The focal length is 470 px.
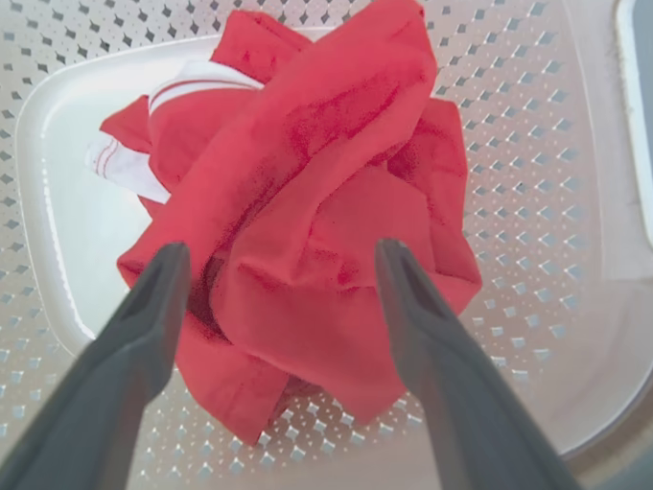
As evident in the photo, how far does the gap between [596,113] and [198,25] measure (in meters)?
0.203

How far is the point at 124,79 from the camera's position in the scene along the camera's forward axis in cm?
26.2

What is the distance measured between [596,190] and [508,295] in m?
0.078

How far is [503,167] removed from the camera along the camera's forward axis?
0.277 meters

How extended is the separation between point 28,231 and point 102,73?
0.096 m

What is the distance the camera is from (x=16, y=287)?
0.220 metres

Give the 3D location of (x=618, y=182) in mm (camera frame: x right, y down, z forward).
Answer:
(126, -27, 214)

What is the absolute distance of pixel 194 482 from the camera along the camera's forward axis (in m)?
0.186

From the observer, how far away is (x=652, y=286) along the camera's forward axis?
19.9cm

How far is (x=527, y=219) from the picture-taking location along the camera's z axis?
26.7 cm

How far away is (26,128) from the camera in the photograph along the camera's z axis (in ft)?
0.765

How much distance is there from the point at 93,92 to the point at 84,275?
0.105 m

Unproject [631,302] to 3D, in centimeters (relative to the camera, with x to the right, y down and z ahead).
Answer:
(12.7, 2.4, 20.7)

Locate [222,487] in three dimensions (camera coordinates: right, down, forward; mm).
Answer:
(-40, 93, 182)

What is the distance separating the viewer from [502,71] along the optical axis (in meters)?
0.258

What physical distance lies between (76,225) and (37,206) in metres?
0.026

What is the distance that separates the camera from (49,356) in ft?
0.744
